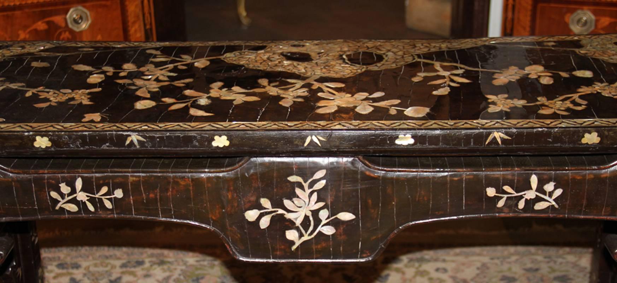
Taking its longest dimension, the inlaid vine sprig at x=301, y=211 measures about 0.5 feet.
The inlaid vine sprig at x=301, y=211 lies at roughly 4.4 feet from the camera.
